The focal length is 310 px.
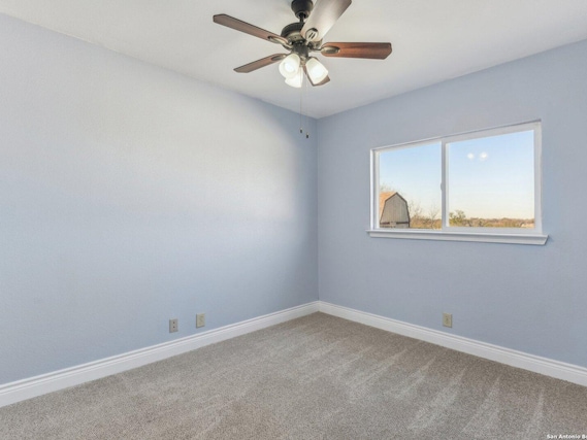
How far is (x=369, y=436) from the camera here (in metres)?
1.68

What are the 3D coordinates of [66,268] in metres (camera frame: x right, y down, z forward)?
(-1.57, 0.34, 2.24)

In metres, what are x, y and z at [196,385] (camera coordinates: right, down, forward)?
(-0.67, 1.16, 2.23)

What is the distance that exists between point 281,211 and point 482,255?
2029mm

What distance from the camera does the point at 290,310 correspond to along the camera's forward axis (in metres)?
3.63

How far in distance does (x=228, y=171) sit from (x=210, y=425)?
211 cm

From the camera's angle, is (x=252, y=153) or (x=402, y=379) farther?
(x=252, y=153)

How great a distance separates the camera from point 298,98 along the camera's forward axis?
3303mm

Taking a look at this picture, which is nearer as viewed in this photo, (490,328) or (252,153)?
(490,328)

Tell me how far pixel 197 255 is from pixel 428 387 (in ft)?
6.99

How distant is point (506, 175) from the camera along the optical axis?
8.31 feet

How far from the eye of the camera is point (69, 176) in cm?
226

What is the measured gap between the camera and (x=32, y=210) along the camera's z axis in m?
2.12

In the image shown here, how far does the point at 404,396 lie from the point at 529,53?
8.65 ft

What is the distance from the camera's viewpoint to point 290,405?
1.97 m

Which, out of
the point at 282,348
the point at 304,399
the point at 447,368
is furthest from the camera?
the point at 282,348

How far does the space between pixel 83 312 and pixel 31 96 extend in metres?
1.49

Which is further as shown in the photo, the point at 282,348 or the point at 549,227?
the point at 282,348

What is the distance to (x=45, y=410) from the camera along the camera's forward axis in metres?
1.97

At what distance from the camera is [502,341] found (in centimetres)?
247

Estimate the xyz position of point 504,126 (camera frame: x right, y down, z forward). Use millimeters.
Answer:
(1711, -758, 2473)

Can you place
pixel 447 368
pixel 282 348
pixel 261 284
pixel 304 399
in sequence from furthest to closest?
1. pixel 261 284
2. pixel 282 348
3. pixel 447 368
4. pixel 304 399

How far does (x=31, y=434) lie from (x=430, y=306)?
9.76 feet
